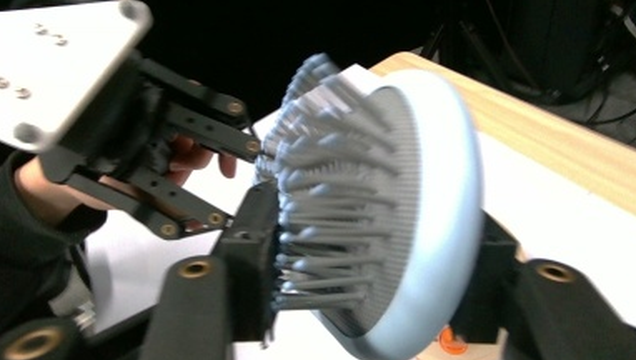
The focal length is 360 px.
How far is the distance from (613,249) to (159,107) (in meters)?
0.372

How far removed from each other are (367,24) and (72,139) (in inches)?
46.00

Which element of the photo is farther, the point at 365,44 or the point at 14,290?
the point at 365,44

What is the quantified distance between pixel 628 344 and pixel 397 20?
1360 mm

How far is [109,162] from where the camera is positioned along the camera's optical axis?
0.580 feet

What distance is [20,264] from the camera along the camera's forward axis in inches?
10.95

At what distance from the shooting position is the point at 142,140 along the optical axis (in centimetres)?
18.4

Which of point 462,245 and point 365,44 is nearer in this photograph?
point 462,245

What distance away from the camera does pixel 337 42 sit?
1161 millimetres

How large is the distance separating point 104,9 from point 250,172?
14.52 inches

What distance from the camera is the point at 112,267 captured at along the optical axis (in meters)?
0.460

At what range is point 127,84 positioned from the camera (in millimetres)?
181

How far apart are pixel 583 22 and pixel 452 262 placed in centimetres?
141.1

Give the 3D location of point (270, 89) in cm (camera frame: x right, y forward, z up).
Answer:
(-14.5, 110.6, 27.7)

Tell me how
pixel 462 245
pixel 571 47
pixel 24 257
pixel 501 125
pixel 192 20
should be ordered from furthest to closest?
1. pixel 571 47
2. pixel 192 20
3. pixel 501 125
4. pixel 24 257
5. pixel 462 245

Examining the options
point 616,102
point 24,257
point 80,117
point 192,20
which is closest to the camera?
point 80,117

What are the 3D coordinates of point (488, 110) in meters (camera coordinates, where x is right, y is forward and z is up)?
(0.233, 0.494, 0.095)

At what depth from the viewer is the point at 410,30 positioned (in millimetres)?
1316

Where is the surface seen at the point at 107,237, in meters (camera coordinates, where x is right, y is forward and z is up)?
(-0.294, 0.501, -0.080)

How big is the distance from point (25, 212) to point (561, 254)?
16.78 inches

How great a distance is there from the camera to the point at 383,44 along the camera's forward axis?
1.274 m

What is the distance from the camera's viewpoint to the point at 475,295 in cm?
7.5

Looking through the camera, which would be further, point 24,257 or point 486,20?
point 486,20
